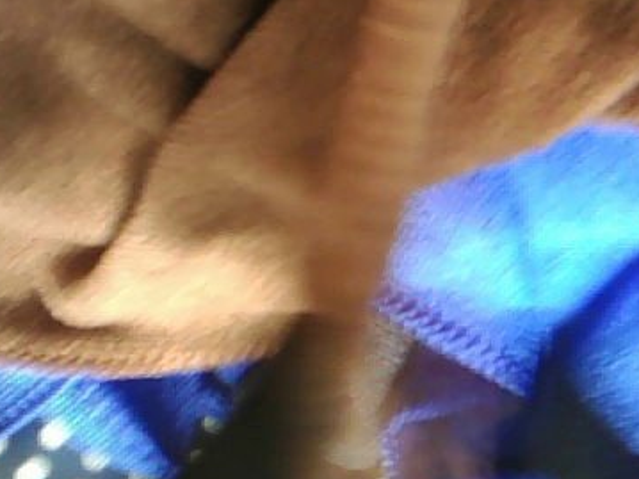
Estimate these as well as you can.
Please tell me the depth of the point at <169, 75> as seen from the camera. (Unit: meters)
0.117 meters
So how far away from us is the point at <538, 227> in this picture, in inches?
5.1 inches
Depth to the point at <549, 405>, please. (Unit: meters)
0.107 meters
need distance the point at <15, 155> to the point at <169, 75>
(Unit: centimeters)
2.4 centimeters
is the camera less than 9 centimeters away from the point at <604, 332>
No
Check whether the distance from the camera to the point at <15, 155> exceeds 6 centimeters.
Yes
